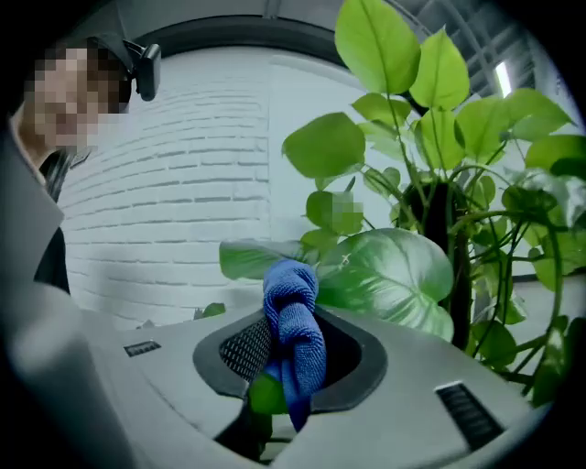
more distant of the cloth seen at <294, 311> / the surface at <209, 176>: the surface at <209, 176>
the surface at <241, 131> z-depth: 47 centimeters
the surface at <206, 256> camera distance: 37 centimeters
